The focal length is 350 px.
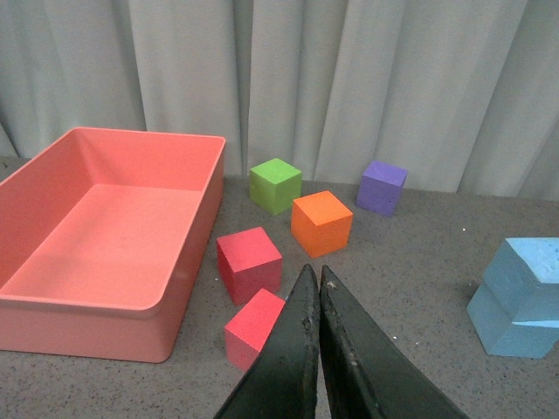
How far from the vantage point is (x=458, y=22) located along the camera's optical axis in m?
0.484

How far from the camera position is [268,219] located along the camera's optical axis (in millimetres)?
552

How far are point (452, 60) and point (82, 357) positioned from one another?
24.06 inches

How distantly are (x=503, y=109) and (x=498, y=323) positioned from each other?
1.237 feet

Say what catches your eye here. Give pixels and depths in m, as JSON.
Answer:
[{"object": "red cube", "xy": [255, 326], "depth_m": 0.322}]

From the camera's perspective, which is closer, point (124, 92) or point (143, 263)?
point (143, 263)

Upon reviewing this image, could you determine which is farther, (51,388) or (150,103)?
(150,103)

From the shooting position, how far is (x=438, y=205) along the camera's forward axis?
0.609 meters

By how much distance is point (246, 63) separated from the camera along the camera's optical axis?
0.564m

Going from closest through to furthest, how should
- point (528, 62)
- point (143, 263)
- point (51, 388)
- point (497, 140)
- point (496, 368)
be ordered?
point (51, 388) → point (496, 368) → point (143, 263) → point (528, 62) → point (497, 140)

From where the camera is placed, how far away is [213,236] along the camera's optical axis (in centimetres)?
51.2

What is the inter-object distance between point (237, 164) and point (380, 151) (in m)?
0.262

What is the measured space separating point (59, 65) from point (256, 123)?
34.6cm

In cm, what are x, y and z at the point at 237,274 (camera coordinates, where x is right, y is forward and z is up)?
(-4.5, 37.8, -6.5)

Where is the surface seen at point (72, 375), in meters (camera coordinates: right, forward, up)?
(-0.200, 0.334, -0.156)

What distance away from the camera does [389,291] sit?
44.3 cm

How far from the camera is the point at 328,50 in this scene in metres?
0.540

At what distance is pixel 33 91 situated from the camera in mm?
612
